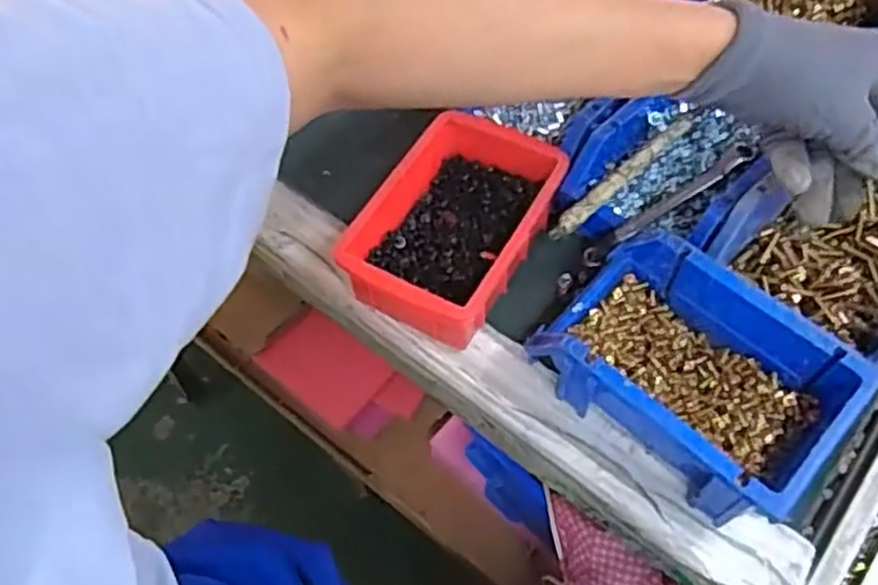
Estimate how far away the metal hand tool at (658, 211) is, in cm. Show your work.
Edges: (583, 261), (751, 147)
True size parallel to the image plane ≈ 13.4 cm
Size in pixels = √((751 − 583)² + (261 − 147)²) = 203 px
Focal length ≈ 770 px
Distance = focal length × true size / size in pixels = 770 × 13.4 / 203 = 50.8 cm
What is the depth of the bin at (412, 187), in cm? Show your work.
Edges: (514, 129), (392, 318)
True size parallel to the image plane ≈ 14.8 cm
Size in pixels = √((514 − 392)² + (318 − 129)²) = 225 px
Distance = focal length × true size / size in pixels = 770 × 14.8 / 225 = 50.6 cm
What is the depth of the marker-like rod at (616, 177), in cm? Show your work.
Edges: (550, 237), (689, 117)
True size parallel to the image plane ≈ 12.3 cm
Size in pixels = √((689 − 550)² + (237 − 117)²) = 184 px
Distance = focal length × true size / size in pixels = 770 × 12.3 / 184 = 51.5 cm
